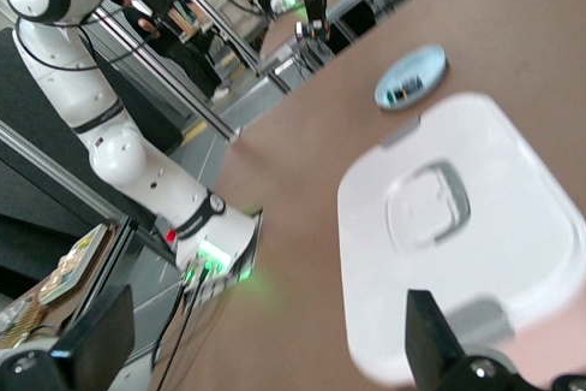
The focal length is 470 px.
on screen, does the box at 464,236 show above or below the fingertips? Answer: The box at 464,236 appears above the fingertips in the 2D image.
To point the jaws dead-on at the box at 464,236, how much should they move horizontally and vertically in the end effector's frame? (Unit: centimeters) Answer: The in-plane displacement from the gripper axis to the box at 464,236 amounts to 16.5 centimeters to the right and 7.3 centimeters down.
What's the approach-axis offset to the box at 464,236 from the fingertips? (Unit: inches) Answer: The fingertips would come level with the box at 464,236 after a forward move of 10.6 inches.
